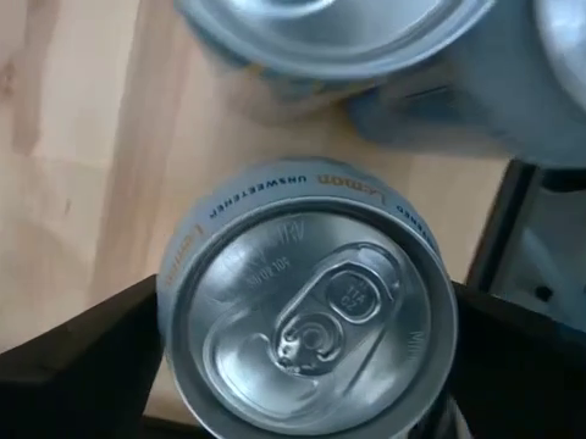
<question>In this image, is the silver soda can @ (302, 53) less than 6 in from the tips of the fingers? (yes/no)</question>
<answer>Yes</answer>
